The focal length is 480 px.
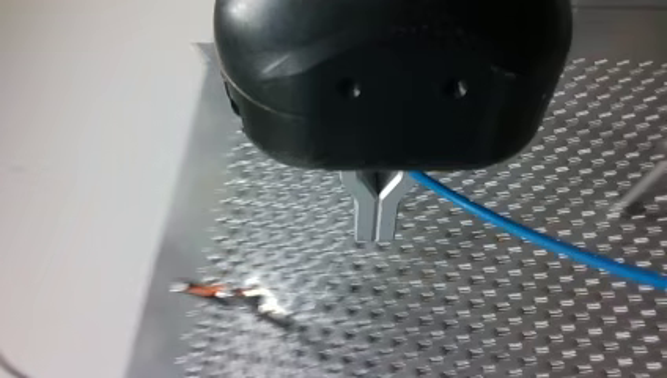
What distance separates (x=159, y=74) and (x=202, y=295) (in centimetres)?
26.4

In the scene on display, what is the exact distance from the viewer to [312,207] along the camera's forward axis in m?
0.45

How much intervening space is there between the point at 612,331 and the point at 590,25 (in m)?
0.30

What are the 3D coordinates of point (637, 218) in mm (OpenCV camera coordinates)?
(251, 12, 402)

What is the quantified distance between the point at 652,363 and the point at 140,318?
1.392 ft

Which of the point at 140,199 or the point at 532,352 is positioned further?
the point at 140,199

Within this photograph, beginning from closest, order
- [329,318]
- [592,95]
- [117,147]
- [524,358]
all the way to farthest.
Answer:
[524,358] < [329,318] < [592,95] < [117,147]

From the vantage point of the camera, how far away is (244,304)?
0.43m

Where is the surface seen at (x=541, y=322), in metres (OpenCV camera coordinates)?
(0.162, 0.094, 0.383)

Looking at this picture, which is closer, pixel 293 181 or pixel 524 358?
pixel 524 358

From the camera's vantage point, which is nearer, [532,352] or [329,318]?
[532,352]

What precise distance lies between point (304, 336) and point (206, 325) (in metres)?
0.09

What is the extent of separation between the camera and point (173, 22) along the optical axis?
0.57 m

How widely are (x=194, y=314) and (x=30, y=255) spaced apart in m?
0.19

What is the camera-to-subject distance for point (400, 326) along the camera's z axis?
399mm

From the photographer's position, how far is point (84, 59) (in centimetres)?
55.8

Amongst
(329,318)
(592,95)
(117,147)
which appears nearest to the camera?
(329,318)

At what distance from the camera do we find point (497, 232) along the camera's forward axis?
16.35 inches

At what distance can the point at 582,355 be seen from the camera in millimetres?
370

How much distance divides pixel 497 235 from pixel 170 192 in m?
0.32

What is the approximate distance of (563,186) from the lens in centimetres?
42.2

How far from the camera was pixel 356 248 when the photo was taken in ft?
1.41

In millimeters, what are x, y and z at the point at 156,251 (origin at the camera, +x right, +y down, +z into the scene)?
(-174, 45, 458)
